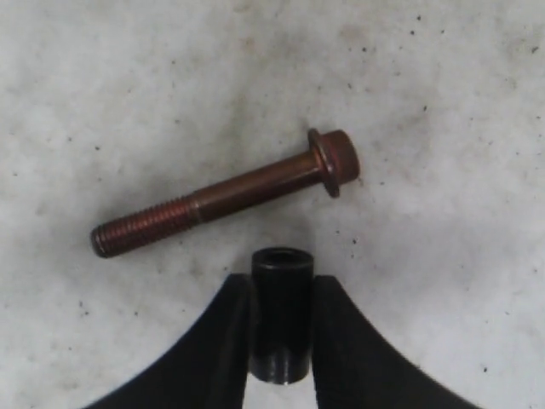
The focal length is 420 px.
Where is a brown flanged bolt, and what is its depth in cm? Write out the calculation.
Position in the image: (231, 192)
Opposite edges: (120, 217), (356, 154)
Size in pixels = √((356 - 120)² + (217 - 154)²) = 244 px
Real size ≈ 6.6 cm
Distance = focal length · real size / size in pixels = 420 · 6.6 / 244 = 11.4 cm
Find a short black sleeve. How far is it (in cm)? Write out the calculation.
Position in the image: (281, 333)
Opposite edges: (280, 383), (283, 247)
Size in pixels = √((283 - 280)² + (383 - 247)²) = 136 px
Real size ≈ 3.5 cm
Distance = focal length · real size / size in pixels = 420 · 3.5 / 136 = 10.8 cm
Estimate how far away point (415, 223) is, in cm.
13.5
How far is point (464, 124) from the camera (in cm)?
13.1
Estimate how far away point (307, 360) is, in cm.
11.1
